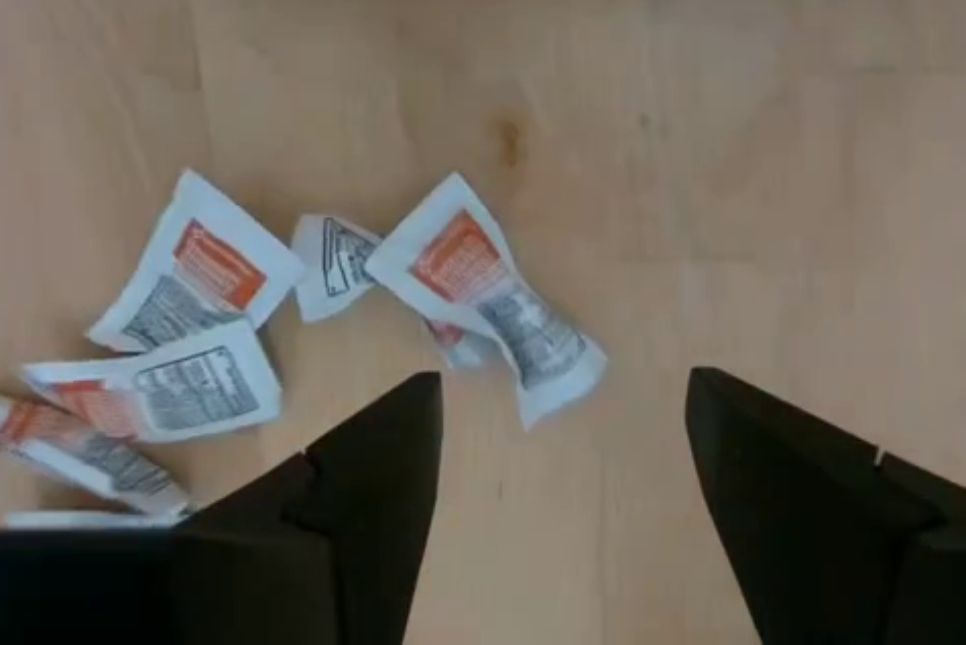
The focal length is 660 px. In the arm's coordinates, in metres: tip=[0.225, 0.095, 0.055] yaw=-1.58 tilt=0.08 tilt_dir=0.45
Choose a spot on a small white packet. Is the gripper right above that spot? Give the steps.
Small white packet: pixel (444, 261)
Where the gripper would land: (551, 286)
Gap right in the image ≈ -0.026 m
Gap up in the image ≈ 0.009 m
Image right, in the arm's axes = (cos(yaw), sin(yaw)) = (cos(-1.58), sin(-1.58)) = (-0.009, -1.000)
Image up, in the arm's axes = (-sin(yaw), cos(yaw)) = (1.000, -0.009)
Move = gap right × image right + gap up × image up = -0.026 × (-0.009, -1.000) + 0.009 × (1.000, -0.009) = (0.009, 0.026) m
New position = tip + move = (0.225, 0.095) + (0.009, 0.026) = (0.234, 0.121) m
Length of the move = √(0.009² + 0.026²) = 0.028 m
Lined up (within 0.02 m)? 0.028 ≥ 0.02, so no
